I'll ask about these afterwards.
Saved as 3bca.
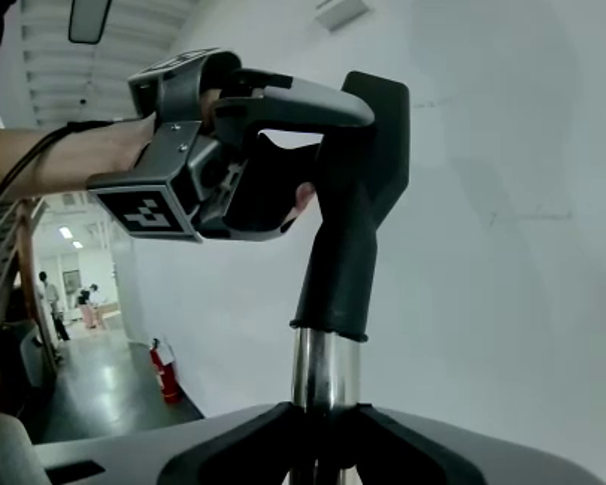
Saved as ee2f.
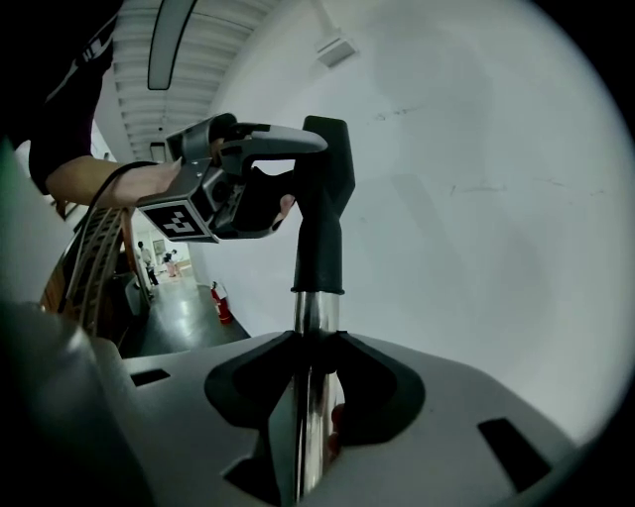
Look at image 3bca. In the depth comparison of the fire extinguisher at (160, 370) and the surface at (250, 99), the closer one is the surface at (250, 99).
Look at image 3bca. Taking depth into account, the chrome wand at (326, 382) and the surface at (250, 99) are 169 millimeters apart.
